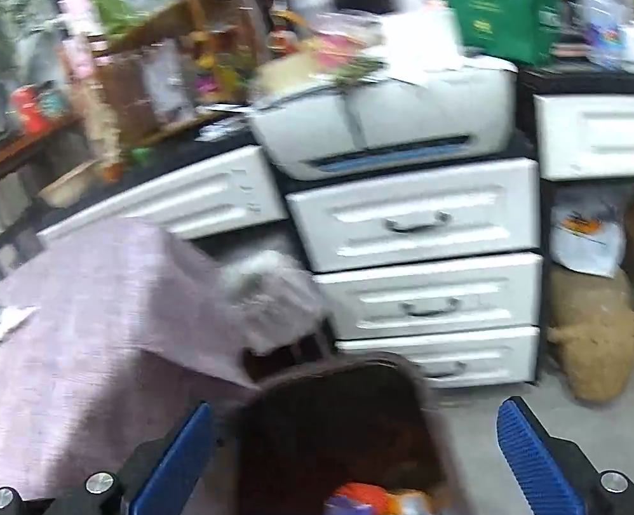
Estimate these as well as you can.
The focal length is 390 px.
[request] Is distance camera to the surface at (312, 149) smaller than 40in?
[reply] Yes.
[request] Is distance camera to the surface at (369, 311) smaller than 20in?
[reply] No.
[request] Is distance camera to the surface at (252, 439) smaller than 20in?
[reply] Yes.
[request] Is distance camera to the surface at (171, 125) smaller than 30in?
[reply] No.
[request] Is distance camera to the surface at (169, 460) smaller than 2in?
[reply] No.
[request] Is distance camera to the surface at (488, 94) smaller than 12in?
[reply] No.
